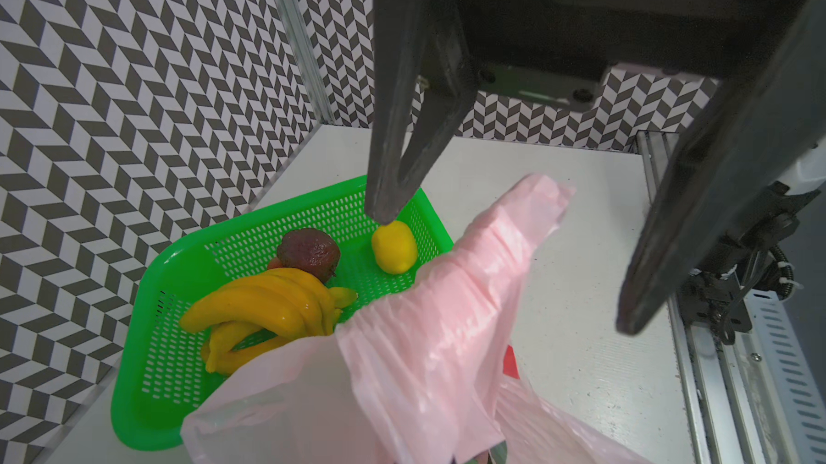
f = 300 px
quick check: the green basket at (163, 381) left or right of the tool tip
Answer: left
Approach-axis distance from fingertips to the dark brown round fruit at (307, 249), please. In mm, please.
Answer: 320
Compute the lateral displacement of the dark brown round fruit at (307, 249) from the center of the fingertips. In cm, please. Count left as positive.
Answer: 14.6
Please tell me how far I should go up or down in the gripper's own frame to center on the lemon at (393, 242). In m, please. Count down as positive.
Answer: 0.089
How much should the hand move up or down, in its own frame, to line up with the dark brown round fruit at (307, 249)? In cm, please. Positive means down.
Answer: 9.3
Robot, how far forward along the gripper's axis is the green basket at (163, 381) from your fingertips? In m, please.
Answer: 0.189
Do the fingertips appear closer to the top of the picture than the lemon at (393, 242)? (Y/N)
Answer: N
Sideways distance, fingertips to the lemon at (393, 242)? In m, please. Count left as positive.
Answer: 0.029
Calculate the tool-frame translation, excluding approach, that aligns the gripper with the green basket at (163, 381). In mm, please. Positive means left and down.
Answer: [282, 182]
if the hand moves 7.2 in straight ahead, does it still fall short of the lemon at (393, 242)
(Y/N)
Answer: Y
